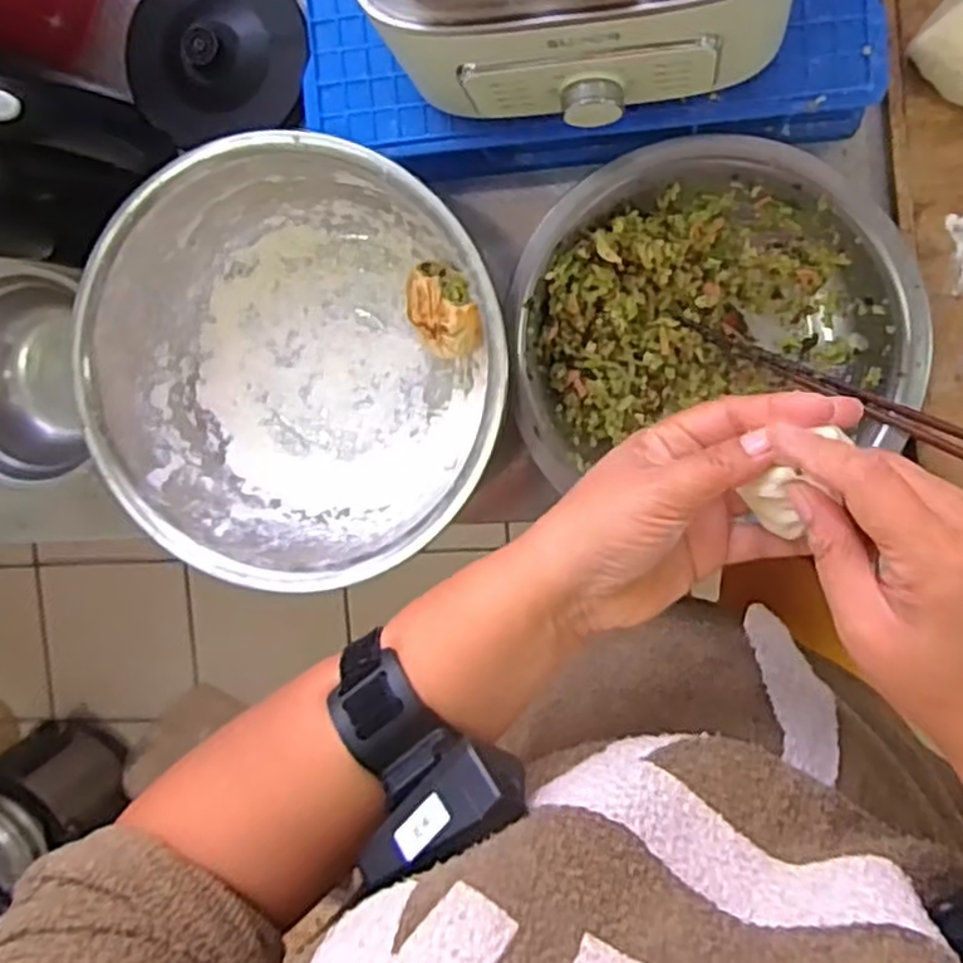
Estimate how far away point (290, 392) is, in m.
0.505
